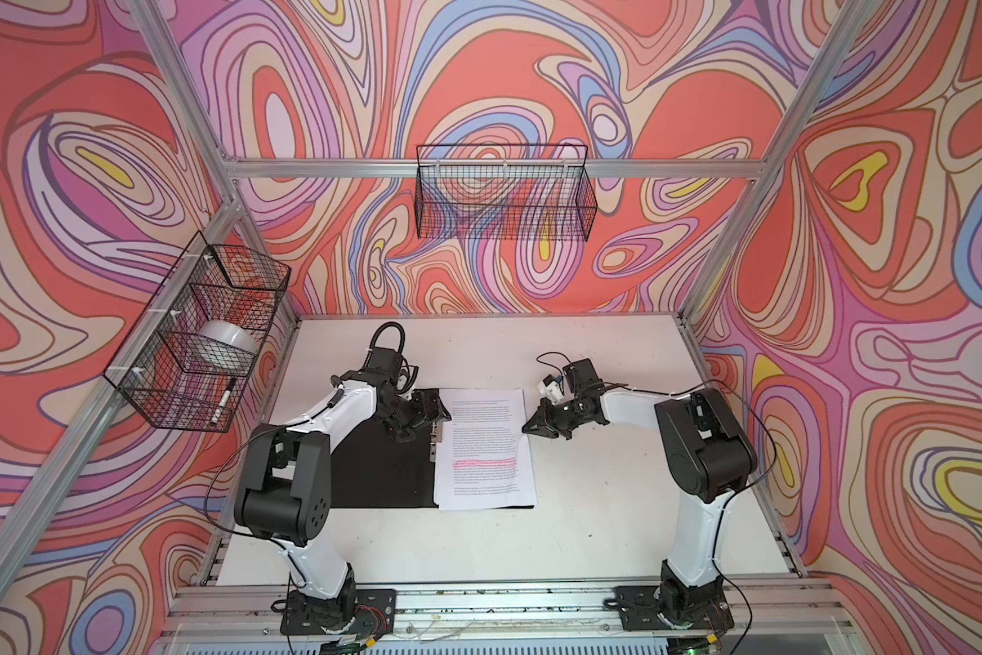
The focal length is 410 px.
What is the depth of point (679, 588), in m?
0.657
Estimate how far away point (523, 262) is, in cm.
114.9
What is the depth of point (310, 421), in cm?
53.4
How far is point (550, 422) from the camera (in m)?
0.888
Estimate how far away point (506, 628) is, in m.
0.736
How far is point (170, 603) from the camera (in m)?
0.750
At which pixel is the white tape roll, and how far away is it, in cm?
(222, 344), 70.8 cm
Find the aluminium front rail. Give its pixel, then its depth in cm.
(213, 616), 75.4 cm
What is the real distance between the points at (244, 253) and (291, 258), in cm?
27.7
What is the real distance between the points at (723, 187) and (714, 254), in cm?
18.8
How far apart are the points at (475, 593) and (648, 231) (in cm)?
94.1
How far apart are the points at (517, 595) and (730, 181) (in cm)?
102.9
